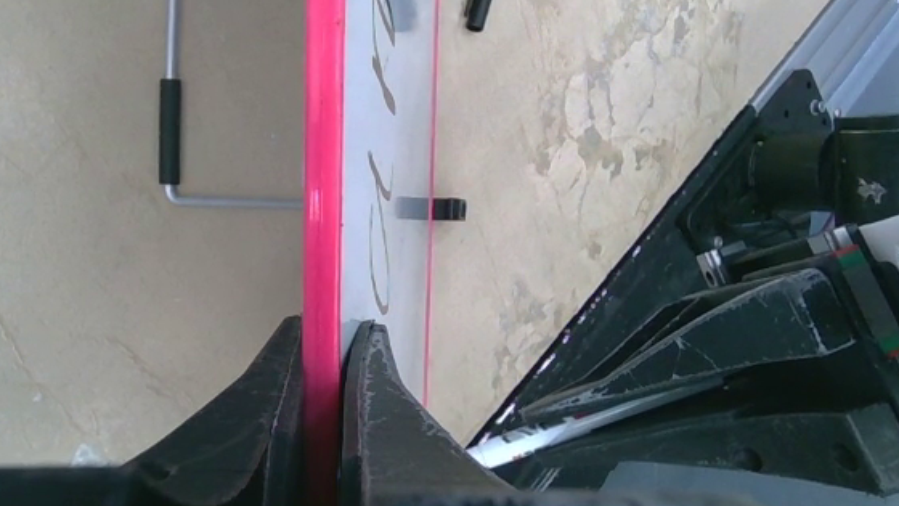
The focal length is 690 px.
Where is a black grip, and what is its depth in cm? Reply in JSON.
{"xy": [170, 87], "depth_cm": 34.5}
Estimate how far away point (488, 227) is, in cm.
45.3
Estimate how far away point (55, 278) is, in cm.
32.7
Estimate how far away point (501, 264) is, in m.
0.461
